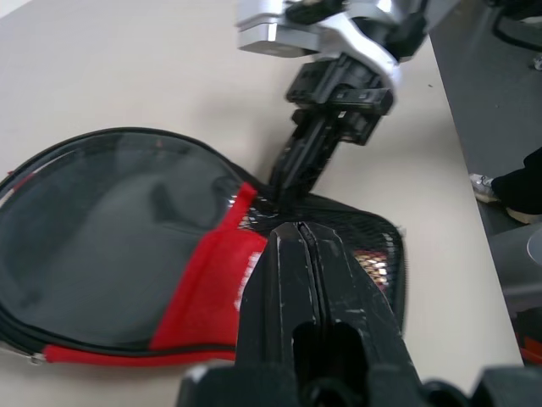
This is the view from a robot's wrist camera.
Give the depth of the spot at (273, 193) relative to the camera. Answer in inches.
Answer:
Roughly 9.0 in from the viewpoint.
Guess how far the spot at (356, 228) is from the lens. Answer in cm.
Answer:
Looks like 21.5 cm.
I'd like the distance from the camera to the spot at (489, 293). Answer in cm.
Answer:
Approximately 21.5 cm.
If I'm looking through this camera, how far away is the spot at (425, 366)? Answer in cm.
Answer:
Somewhere near 18.7 cm.
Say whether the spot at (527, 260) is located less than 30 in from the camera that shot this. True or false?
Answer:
True.
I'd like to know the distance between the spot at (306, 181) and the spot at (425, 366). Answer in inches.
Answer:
5.2 in
